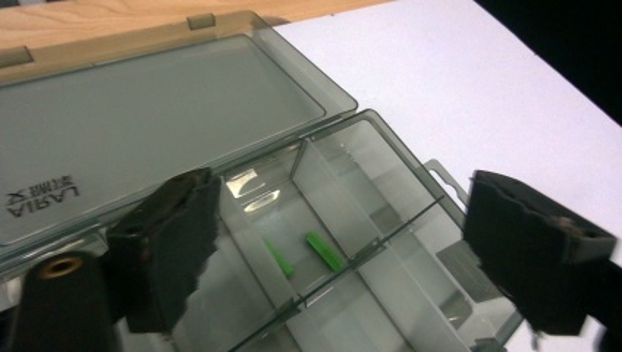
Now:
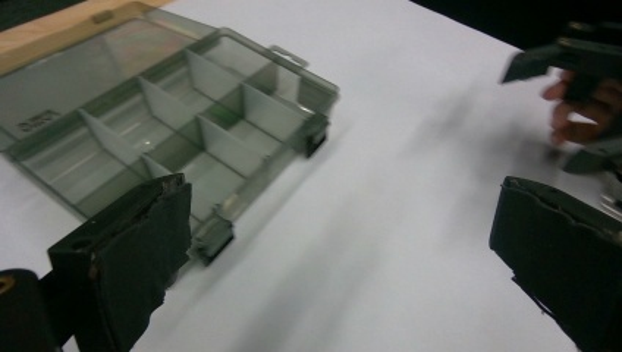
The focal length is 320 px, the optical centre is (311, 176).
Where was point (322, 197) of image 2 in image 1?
out of view
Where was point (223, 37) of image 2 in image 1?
[363, 121]
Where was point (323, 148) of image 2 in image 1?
out of view
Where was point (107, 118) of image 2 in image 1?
hidden
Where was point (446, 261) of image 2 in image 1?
out of view
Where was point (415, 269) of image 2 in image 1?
out of view
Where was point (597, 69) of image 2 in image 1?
out of view
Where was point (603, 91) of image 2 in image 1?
out of view
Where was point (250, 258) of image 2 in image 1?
out of view
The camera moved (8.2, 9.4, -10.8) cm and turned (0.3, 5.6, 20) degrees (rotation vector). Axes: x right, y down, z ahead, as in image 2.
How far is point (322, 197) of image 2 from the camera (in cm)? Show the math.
In image 1: out of view, so can't triangulate
Estimated depth: about 25.4 cm
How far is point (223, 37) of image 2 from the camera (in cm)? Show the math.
In image 1: (363, 121)
Lens distortion: small
With the camera's turn undone = (363, 121) rotated by (-0.3, -5.6, -20) degrees = (311, 114)
Disparity in x = 311 - 223 = 88 px
Pixels from centre = 311 - 311 = 0 px
Depth = (focal length * move right - pixels from centre * move ahead) / disparity = (320 * 8.2 - 0 * (-10.8)) / 88 = (2624 - 0) / 88 = 2624 / 88 = 29.8 cm
